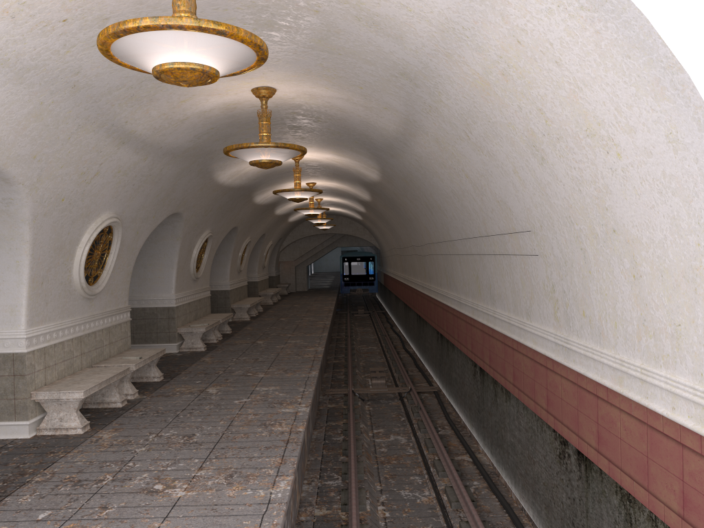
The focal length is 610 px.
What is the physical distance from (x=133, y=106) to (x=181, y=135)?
1761mm

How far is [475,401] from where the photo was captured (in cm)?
986

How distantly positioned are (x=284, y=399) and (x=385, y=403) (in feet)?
15.4

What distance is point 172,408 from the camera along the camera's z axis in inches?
319

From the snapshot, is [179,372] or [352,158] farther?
[352,158]

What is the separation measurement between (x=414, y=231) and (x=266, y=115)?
24.6ft

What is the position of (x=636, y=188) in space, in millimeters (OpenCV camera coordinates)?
(1628, -435, 3492)

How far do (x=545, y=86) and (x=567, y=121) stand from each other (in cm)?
26

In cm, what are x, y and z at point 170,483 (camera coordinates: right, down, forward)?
(-161, 195, 541)

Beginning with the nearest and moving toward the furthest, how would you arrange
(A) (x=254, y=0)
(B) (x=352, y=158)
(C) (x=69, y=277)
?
(A) (x=254, y=0)
(C) (x=69, y=277)
(B) (x=352, y=158)

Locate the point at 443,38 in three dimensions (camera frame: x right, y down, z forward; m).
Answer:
(0.64, -1.59, 4.30)

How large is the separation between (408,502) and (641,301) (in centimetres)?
481

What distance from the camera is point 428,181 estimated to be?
29.5ft

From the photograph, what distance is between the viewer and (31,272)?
272 inches

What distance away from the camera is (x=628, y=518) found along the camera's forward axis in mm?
4480

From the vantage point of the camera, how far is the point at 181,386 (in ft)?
31.1

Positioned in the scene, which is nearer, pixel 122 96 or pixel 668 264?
pixel 668 264

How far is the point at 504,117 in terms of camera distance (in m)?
4.72

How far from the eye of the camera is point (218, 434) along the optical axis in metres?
6.89

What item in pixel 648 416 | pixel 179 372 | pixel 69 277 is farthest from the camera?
pixel 179 372

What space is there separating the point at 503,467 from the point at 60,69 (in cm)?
692

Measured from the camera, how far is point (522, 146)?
479 centimetres

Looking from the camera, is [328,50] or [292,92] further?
[292,92]
